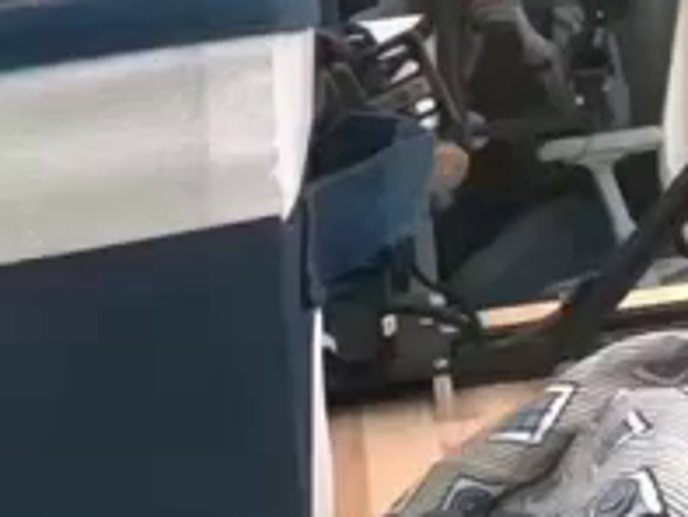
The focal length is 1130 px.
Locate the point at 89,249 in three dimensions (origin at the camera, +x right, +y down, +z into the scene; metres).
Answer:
(-0.042, -0.001, 0.191)

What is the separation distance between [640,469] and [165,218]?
10.3 cm

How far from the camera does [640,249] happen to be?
2.470 ft

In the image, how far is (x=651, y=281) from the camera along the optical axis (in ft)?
2.707

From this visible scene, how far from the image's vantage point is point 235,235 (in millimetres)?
194

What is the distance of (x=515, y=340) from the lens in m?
0.756

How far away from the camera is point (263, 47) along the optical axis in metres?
0.186

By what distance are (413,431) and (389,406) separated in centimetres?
5.2

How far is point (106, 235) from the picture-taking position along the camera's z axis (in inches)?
7.48

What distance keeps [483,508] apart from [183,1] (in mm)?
158

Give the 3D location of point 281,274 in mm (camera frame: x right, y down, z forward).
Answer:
(-11, 3, 198)

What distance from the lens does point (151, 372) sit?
0.199 metres

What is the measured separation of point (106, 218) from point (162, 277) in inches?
0.54

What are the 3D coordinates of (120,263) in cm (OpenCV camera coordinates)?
(-3.7, 0.1, 19.2)

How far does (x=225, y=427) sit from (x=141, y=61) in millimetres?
66

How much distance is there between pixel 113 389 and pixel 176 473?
0.020 meters

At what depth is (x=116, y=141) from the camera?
186 millimetres

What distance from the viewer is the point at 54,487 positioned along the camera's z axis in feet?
0.668
